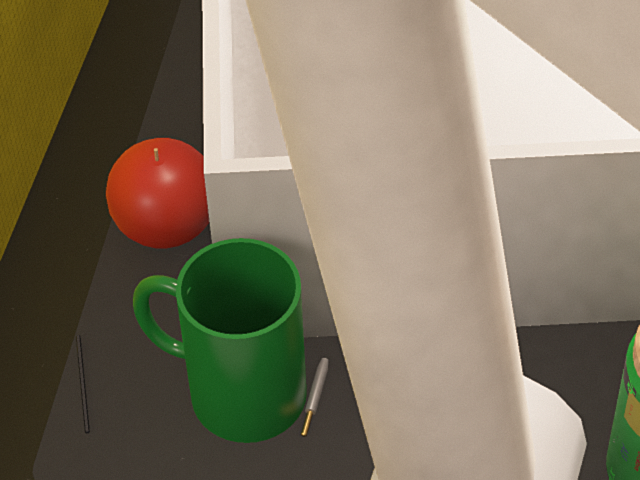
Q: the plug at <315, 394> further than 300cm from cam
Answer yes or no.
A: no
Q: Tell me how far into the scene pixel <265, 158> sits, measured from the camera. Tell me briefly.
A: Roughly 103.9cm from the viewpoint.
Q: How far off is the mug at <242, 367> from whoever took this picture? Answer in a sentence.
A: That's 105.3cm.
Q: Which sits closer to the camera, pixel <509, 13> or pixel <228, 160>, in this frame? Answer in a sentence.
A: The closer one is pixel <509, 13>.
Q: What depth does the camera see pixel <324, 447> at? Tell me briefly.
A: Approximately 111.6cm.
